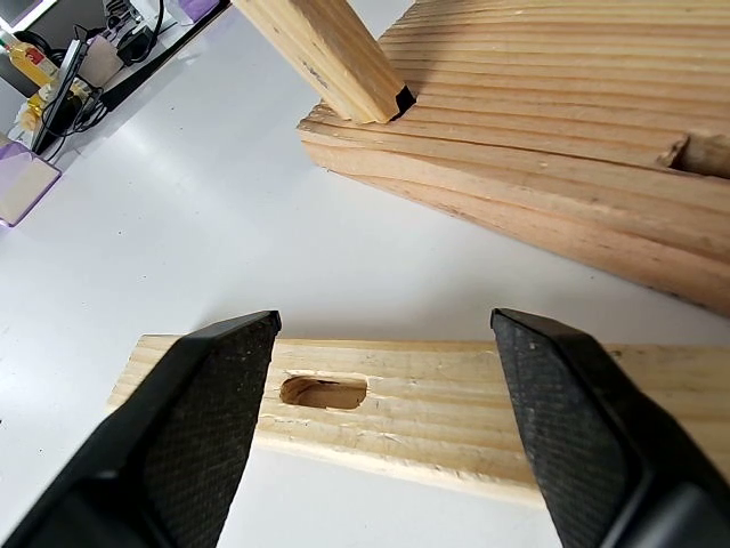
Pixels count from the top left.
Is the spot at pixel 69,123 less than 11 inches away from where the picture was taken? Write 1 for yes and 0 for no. 0
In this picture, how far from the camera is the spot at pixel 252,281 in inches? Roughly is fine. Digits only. 7
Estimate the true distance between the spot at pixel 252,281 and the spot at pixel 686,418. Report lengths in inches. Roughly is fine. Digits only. 7
